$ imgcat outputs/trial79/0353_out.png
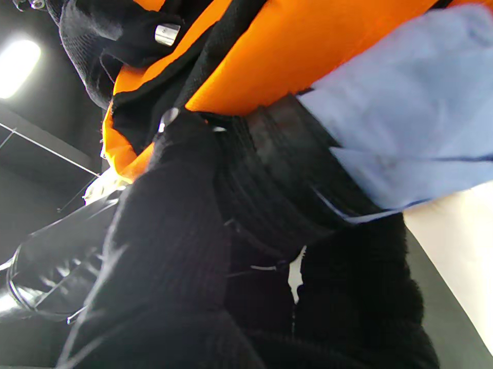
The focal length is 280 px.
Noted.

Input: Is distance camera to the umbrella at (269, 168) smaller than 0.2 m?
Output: yes
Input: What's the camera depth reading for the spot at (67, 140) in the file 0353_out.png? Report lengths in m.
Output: 3.21 m
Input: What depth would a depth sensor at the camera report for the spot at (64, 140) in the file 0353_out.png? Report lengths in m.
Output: 3.19 m
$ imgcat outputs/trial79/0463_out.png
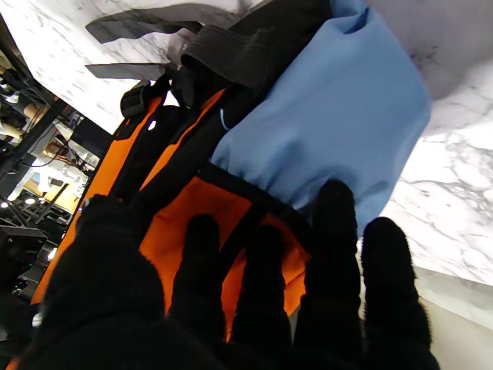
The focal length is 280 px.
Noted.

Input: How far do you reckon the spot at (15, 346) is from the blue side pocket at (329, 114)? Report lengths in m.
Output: 0.25 m
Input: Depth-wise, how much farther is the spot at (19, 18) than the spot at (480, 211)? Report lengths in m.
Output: 0.23 m
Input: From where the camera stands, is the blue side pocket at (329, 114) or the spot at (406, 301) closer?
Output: the spot at (406, 301)
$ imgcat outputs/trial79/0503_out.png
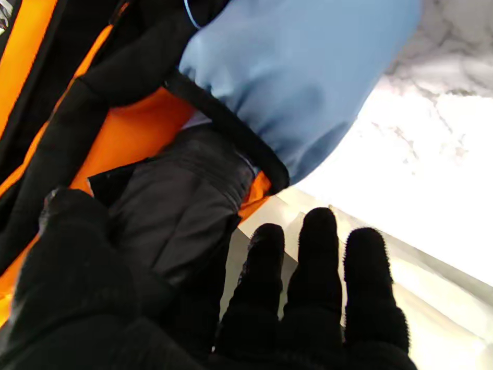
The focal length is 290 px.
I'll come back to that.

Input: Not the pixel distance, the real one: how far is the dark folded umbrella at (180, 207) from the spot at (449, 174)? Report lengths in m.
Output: 0.22 m
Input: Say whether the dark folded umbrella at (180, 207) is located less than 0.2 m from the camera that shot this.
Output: yes
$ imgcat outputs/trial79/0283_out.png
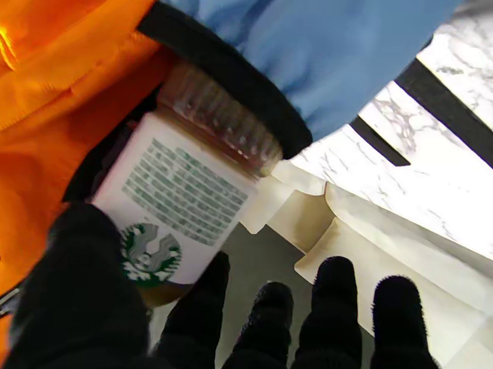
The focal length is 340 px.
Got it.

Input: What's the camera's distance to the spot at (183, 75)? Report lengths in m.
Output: 0.11 m
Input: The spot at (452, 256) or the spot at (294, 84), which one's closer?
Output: the spot at (294, 84)
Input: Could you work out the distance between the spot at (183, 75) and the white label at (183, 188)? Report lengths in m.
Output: 0.04 m
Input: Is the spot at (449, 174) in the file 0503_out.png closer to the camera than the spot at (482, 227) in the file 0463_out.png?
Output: yes
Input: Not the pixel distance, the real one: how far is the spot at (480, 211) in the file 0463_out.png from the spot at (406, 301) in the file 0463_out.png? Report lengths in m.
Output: 0.21 m
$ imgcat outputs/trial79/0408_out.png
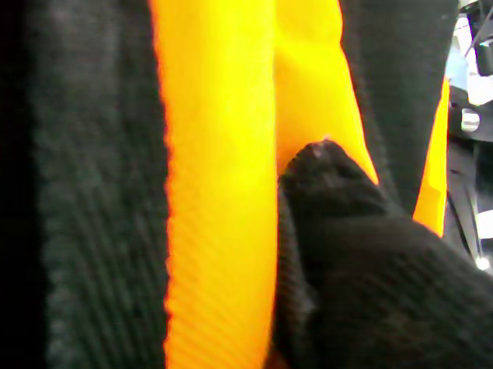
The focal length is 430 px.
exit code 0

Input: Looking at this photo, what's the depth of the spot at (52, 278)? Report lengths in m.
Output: 0.06 m
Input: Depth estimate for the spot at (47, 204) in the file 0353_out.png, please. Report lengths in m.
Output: 3.12 m
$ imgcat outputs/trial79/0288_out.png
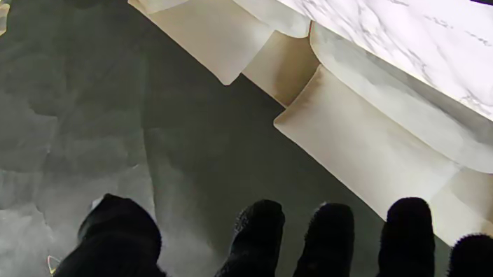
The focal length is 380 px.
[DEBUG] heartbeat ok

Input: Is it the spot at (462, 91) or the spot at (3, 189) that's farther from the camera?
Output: the spot at (3, 189)
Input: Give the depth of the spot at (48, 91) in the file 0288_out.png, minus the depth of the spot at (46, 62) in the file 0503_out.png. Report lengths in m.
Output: 0.69 m
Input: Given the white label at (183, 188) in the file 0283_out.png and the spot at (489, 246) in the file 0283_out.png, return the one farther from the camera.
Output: the spot at (489, 246) in the file 0283_out.png
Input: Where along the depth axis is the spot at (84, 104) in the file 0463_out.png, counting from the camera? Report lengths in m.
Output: 0.74 m
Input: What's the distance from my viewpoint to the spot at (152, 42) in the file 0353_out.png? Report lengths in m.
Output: 0.17 m
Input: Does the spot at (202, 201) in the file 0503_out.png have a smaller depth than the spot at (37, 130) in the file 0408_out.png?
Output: no
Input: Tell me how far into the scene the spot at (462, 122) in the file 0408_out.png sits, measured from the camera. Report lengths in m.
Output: 0.32 m
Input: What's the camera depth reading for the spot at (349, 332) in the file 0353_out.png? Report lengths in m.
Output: 0.10 m
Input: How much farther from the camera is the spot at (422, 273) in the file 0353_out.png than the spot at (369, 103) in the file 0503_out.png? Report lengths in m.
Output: 0.31 m
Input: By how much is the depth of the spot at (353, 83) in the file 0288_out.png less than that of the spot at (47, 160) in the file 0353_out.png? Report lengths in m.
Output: 2.34 m
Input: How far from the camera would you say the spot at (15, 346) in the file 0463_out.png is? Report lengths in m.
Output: 0.19 m
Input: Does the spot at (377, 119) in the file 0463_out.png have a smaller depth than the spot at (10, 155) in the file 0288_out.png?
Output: yes
